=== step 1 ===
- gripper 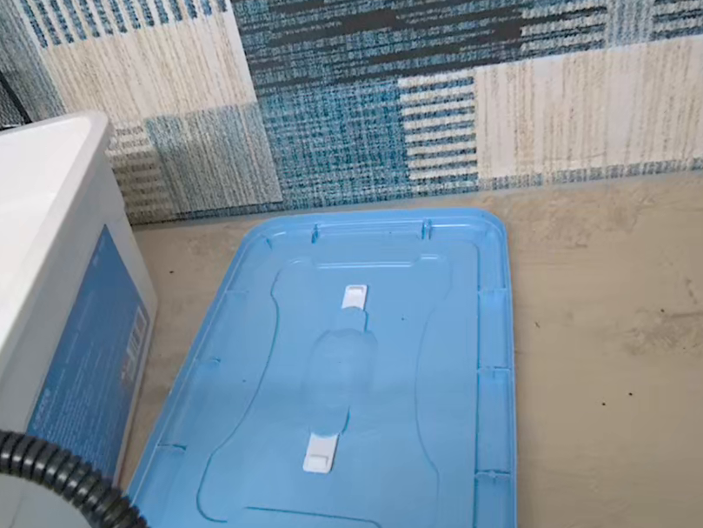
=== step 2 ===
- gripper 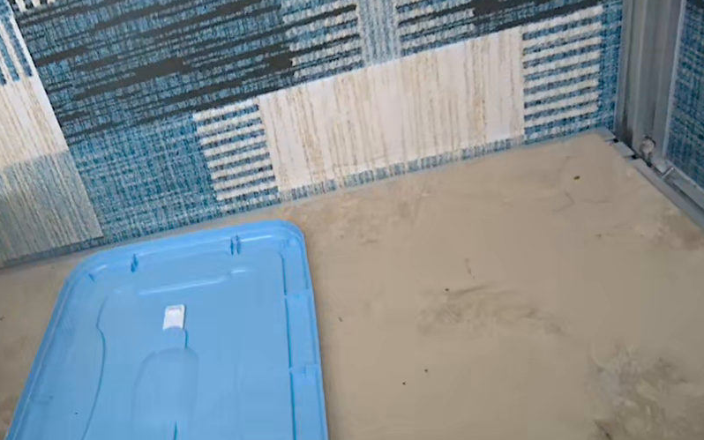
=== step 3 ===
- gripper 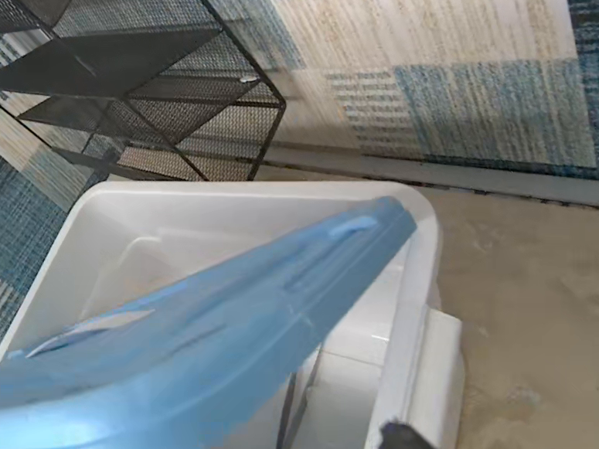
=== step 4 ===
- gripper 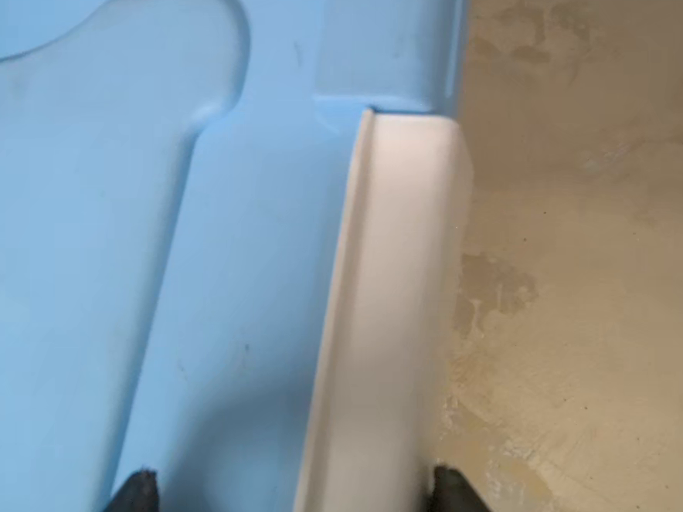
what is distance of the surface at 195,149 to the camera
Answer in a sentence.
I'd say 0.114 metres.
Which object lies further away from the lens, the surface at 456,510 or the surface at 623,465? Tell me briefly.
the surface at 623,465
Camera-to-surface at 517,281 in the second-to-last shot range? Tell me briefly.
Somewhere near 0.463 metres.
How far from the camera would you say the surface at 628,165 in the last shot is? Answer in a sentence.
The surface at 628,165 in the last shot sits about 0.258 metres away.
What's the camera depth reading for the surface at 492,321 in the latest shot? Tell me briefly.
0.260 metres from the camera.
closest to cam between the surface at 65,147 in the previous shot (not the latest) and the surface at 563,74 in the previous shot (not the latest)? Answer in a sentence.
The surface at 563,74 in the previous shot (not the latest) is in front.
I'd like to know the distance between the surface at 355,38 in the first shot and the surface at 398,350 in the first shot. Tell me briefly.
Looks like 0.271 metres.
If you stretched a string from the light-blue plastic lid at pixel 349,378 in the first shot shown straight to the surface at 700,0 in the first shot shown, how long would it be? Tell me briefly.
0.400 metres or so.
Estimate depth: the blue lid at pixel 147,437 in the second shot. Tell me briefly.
Somewhere near 0.428 metres.
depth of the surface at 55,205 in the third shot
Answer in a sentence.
It's roughly 0.789 metres from the lens.
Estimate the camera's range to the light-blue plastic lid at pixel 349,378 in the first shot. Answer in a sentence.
It's roughly 0.434 metres from the lens.
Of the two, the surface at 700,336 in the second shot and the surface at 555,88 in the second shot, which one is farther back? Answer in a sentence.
It would be the surface at 555,88 in the second shot.
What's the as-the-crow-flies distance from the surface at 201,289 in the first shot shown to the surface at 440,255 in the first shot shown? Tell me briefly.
About 0.222 metres.
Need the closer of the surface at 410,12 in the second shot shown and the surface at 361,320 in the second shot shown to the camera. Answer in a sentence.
It looks like the surface at 361,320 in the second shot shown is nearer.
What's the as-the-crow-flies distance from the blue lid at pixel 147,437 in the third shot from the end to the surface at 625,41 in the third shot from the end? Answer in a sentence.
The distance is about 0.545 metres.
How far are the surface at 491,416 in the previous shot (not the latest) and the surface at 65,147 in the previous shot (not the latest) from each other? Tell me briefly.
Estimated: 0.643 metres.
